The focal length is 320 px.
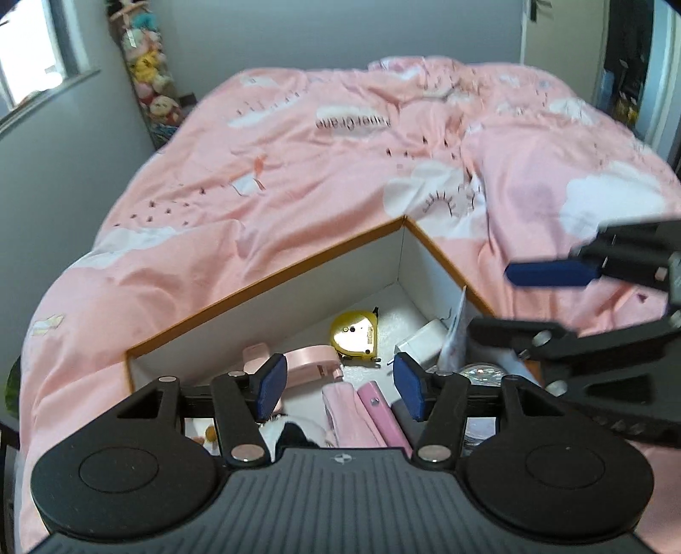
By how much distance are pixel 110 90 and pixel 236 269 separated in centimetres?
189.4

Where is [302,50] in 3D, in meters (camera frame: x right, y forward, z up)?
(-0.255, 1.510, 1.419)

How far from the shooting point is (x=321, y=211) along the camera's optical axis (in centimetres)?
40.7

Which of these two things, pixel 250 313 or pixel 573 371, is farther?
pixel 250 313

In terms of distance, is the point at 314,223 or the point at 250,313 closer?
the point at 250,313

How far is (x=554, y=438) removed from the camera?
0.182ft

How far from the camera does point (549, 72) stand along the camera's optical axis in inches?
56.28

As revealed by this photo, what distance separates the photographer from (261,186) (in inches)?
20.16

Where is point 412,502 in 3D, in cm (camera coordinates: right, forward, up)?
(1.2, 4.6, -3.9)

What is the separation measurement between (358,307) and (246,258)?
15.7 cm

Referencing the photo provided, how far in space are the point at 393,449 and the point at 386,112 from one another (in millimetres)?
725

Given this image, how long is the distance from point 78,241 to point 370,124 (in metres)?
1.486

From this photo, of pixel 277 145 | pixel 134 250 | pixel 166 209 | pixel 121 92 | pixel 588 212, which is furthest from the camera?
pixel 121 92

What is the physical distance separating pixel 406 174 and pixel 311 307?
0.814ft

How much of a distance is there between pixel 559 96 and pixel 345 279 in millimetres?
1091

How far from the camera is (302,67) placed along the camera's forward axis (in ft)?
5.252

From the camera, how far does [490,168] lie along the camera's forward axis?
0.427m

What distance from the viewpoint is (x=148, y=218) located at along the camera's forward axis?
0.486m

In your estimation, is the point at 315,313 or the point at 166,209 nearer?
the point at 315,313

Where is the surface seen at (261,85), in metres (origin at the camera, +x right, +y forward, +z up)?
(-0.288, 0.913, 0.695)

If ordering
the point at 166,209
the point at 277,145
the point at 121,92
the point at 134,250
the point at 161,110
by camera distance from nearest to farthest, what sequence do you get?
1. the point at 134,250
2. the point at 166,209
3. the point at 277,145
4. the point at 121,92
5. the point at 161,110

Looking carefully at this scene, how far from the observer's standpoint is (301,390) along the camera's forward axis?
313 mm

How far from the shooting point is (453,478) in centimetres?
5.1
